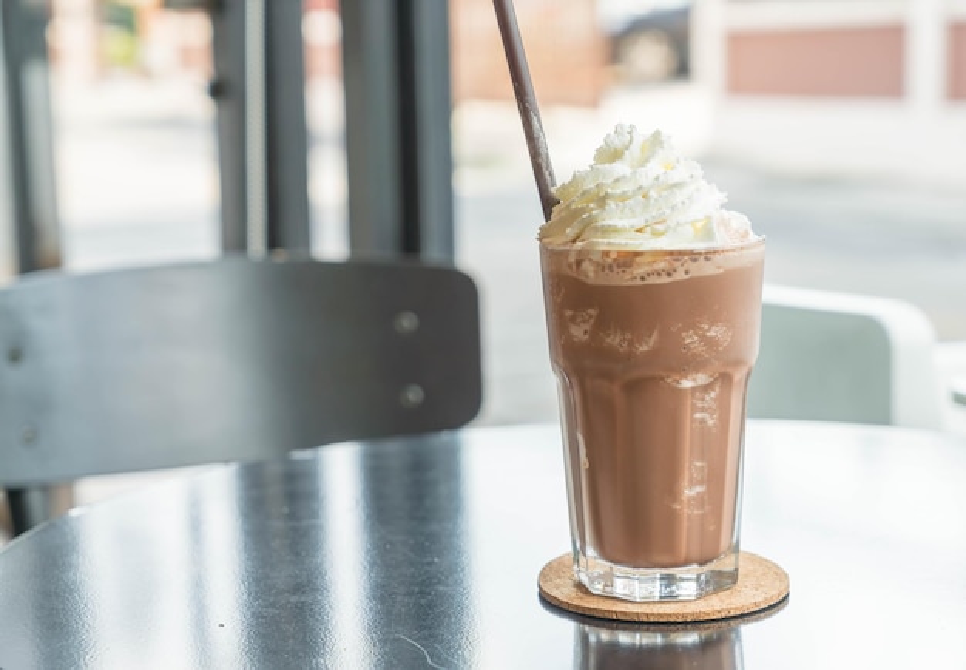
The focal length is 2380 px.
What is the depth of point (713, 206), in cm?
95.2
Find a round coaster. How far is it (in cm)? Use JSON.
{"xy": [709, 607], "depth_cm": 94.7}
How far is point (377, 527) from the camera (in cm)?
109.5
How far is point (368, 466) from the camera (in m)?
1.230
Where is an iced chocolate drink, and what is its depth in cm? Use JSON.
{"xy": [651, 368], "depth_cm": 94.9}
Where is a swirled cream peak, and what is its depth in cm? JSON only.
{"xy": [642, 201], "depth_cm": 94.6}
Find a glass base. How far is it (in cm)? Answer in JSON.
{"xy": [656, 579], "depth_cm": 96.2}
